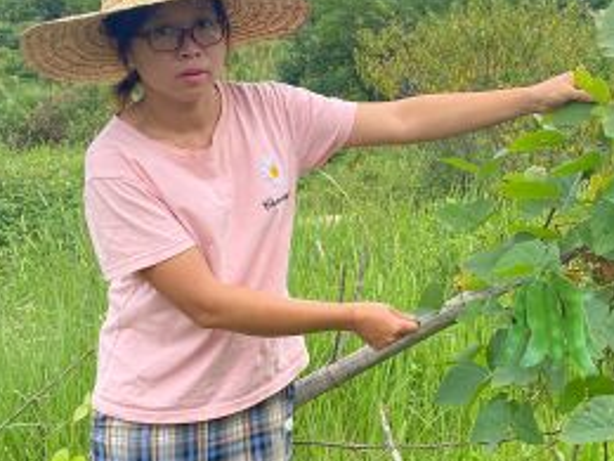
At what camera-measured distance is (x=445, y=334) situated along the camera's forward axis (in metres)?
3.17

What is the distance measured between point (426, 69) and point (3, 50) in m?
19.6

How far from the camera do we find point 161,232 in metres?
1.80

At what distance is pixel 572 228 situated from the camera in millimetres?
1191

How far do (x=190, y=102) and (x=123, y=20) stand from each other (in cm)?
18

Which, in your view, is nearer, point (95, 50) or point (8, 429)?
point (95, 50)

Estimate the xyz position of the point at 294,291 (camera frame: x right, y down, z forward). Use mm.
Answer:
(-35, 184, 3404)

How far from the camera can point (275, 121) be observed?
2048 millimetres

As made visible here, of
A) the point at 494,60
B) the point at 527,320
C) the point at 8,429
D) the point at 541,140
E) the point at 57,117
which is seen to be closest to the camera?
the point at 527,320

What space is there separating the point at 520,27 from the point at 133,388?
711cm

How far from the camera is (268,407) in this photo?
2.05 metres

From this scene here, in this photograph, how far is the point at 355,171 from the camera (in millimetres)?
7222

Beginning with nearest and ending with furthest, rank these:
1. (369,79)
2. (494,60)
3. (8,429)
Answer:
1. (8,429)
2. (494,60)
3. (369,79)

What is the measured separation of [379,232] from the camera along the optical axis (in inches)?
162

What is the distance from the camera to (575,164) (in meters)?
1.16

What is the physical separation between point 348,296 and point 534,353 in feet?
7.96

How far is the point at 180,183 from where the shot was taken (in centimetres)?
187

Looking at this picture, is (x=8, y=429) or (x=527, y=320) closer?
(x=527, y=320)

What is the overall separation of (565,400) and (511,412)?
6cm

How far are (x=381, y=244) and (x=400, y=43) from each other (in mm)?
6702

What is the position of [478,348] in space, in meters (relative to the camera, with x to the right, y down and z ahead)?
(0.20, 0.14, 1.28)

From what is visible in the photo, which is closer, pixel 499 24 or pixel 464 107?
pixel 464 107

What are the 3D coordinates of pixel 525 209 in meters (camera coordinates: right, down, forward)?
(0.25, -0.02, 1.25)
